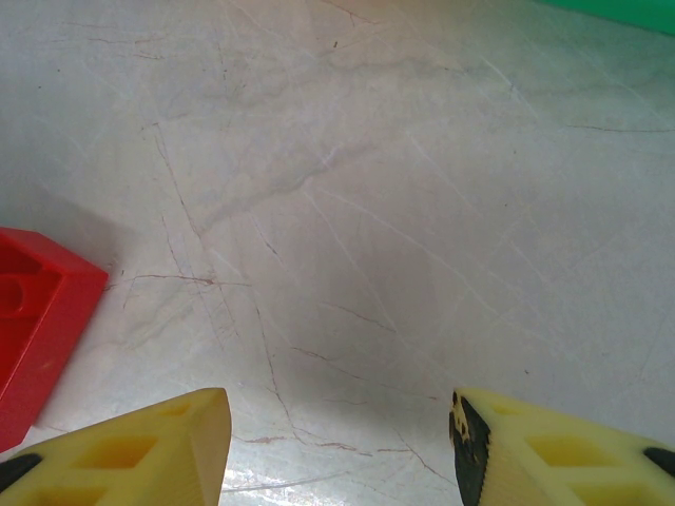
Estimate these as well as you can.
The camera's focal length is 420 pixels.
What distance is the point at (585, 106) from the camera at, in cm? Spell it out.
Answer: Thirteen centimetres.
What's the range from the camera to the point at (410, 185), in cm? Spell it out.
Answer: Thirteen centimetres.
Does the camera see the point at (481, 491) from a shorter distance than the point at (582, 20)? Yes or no?
Answer: Yes.
What's the depth of the point at (434, 451) in this frame, in cm? Spell it out.
Answer: Thirteen centimetres.
How far back from the lens is the point at (243, 469), in cm? Spell it out.
Answer: Thirteen centimetres.
